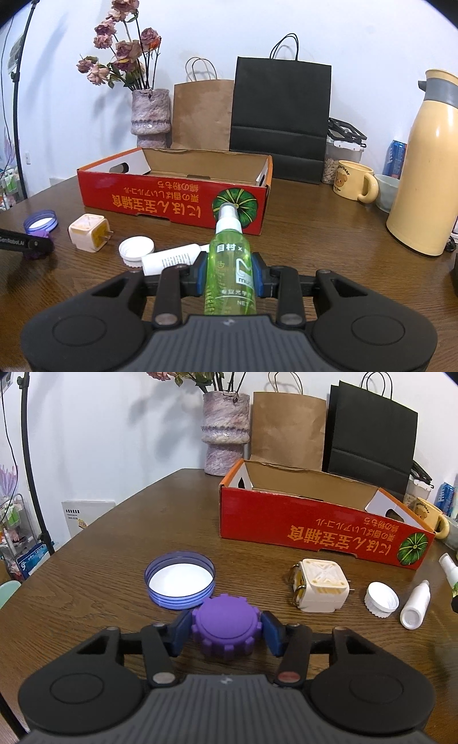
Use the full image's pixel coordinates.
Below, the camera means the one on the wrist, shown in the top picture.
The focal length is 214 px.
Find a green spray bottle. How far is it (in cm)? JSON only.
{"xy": [229, 269], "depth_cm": 11.5}
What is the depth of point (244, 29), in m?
0.498
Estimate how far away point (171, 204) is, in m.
0.289
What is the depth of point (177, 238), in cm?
26.8
